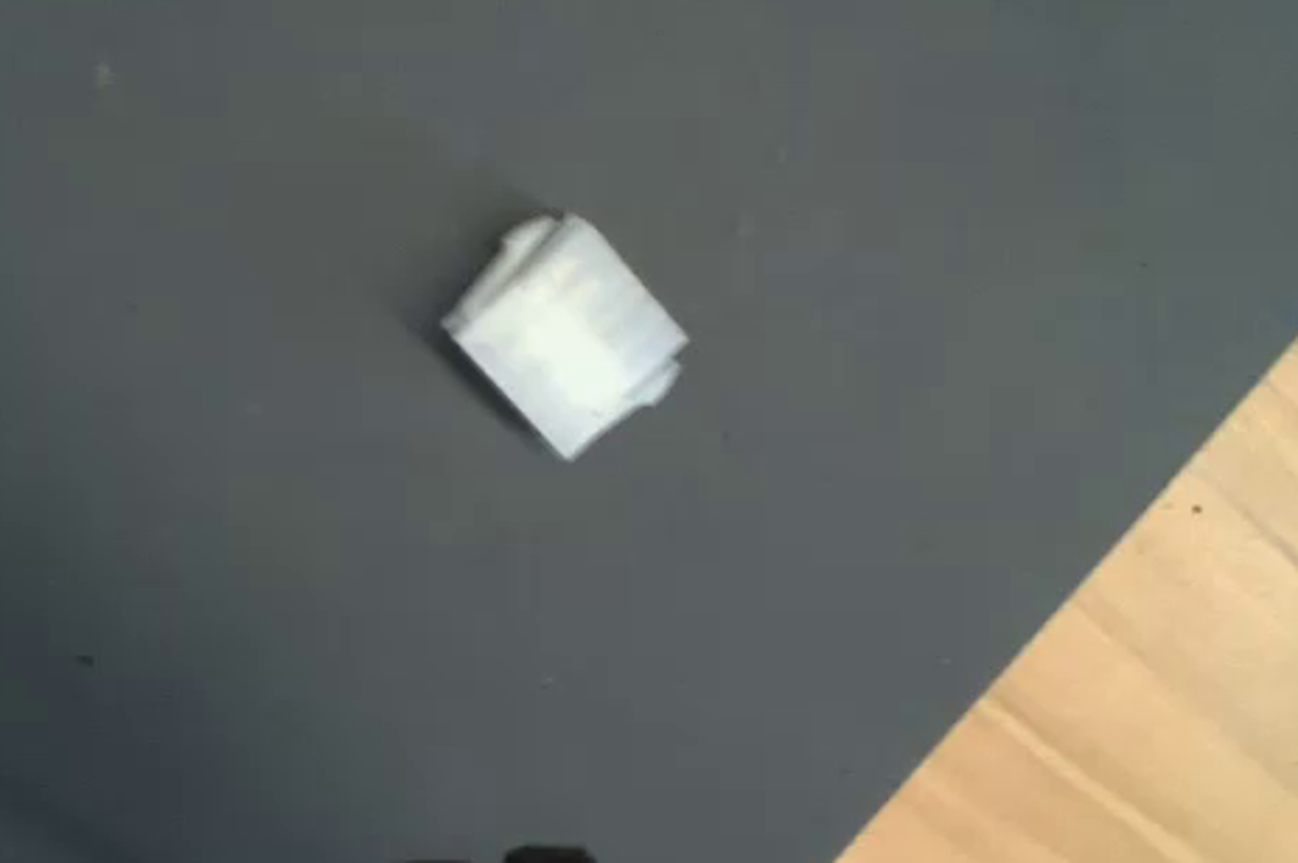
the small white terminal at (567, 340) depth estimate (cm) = 23.4
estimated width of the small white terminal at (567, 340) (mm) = 30
